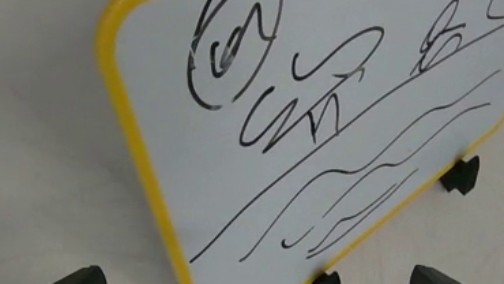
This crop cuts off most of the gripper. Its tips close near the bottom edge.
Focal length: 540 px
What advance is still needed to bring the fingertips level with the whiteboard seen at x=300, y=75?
The whiteboard is 115mm ahead.
